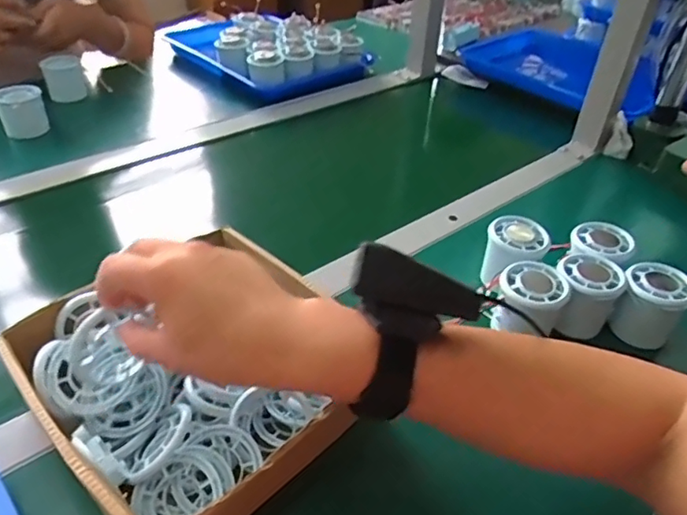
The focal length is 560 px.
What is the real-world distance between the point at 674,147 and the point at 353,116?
63.8 cm

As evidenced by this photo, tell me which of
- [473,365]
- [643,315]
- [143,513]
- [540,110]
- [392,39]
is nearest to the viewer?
[473,365]

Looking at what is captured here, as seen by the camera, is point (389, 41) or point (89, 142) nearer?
point (89, 142)

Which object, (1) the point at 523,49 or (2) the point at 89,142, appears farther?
(1) the point at 523,49

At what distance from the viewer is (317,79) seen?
92.1cm

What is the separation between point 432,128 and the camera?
3.538 feet

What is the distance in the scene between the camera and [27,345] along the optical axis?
40.4 cm

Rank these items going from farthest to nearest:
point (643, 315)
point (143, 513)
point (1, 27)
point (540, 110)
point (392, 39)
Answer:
point (392, 39)
point (540, 110)
point (1, 27)
point (643, 315)
point (143, 513)

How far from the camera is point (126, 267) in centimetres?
31.9

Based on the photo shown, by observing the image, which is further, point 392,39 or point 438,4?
point 392,39

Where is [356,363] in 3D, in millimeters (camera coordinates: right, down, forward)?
(7, 57, 300)

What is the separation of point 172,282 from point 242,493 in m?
0.123

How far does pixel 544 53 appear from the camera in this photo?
104.6 centimetres

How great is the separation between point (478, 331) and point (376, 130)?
897 mm

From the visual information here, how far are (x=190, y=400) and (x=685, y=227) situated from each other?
0.648 m

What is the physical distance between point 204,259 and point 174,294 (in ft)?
0.084

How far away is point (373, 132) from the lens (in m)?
1.171

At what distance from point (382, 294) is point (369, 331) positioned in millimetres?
21

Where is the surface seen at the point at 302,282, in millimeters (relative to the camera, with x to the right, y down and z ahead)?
(-32, 19, 431)

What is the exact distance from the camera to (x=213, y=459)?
358 millimetres

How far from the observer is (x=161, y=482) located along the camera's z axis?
355 mm

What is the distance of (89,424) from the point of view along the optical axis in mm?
381

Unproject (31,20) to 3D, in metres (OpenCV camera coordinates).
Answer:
(-0.437, -0.332, 0.795)
